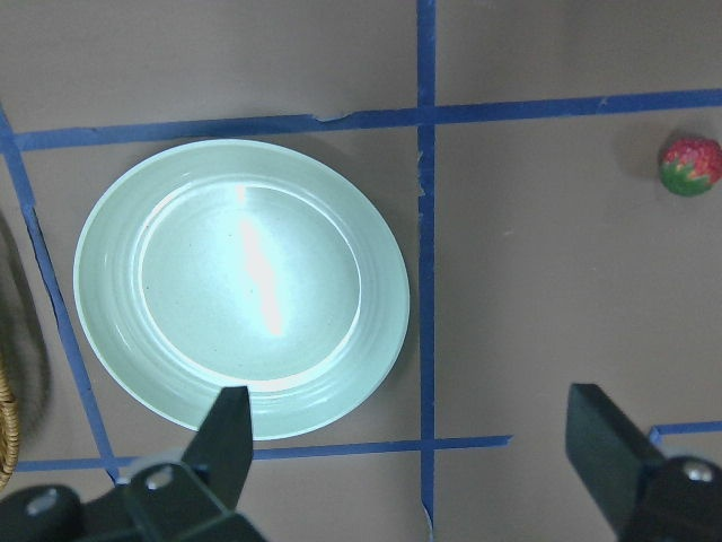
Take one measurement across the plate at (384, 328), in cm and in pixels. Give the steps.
Physical span ~ 19.4 cm
Edge pixels: (75, 259), (409, 316)
Span in pixels = sqrt((409 - 75)**2 + (316 - 259)**2) = 339 px
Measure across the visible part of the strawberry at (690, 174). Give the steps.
Physical span ~ 3.2 cm
Edge pixels: (690, 137), (690, 195)
Span in pixels = 195 - 137 = 58 px
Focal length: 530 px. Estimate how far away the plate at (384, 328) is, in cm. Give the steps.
Distance = focal length * physical span / span in pixels = 530 * 19.4 / 339 = 30.3 cm
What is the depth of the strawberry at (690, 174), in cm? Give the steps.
Distance = focal length * physical span / span in pixels = 530 * 3.2 / 58 = 29.2 cm
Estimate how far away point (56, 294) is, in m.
0.34
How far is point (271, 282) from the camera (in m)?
0.33
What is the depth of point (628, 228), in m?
0.33
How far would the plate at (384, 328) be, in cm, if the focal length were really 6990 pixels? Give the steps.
Distance = focal length * physical span / span in pixels = 6990 * 19.4 / 339 = 400.0 cm
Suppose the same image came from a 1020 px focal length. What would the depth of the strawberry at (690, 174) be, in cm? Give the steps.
Distance = focal length * physical span / span in pixels = 1020 * 3.2 / 58 = 56.3 cm
